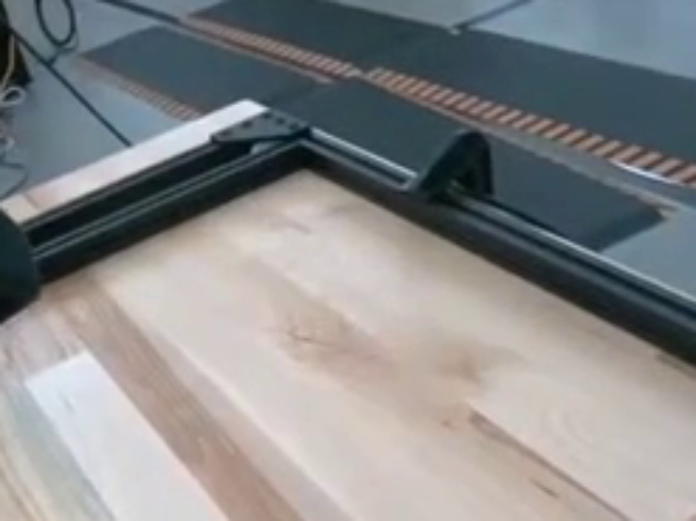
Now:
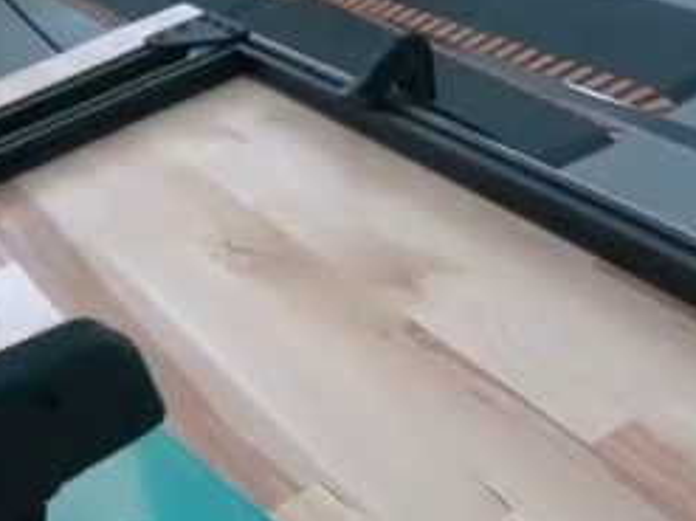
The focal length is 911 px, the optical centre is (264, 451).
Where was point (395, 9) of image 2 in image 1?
[444, 93]
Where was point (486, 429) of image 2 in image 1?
out of view
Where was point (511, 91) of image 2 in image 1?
[560, 171]
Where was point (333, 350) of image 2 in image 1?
[398, 440]
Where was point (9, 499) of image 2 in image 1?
moved
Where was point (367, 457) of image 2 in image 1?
out of view
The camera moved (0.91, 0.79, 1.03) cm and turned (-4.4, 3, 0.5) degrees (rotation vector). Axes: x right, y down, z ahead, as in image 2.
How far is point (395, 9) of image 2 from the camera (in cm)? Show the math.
Same point in image 1: (444, 93)
Lens distortion: small
With the camera's turn undone = (444, 93) rotated by (4.4, -3, -0.5) degrees = (397, 12)
Parallax in y = 12 - 9 = 3 px, too small to triangulate
Depth by eye ≈ 289.5 cm
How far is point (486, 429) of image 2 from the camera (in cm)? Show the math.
Same point in image 1: out of view, so can't triangulate
Depth by eye ≈ 38.1 cm
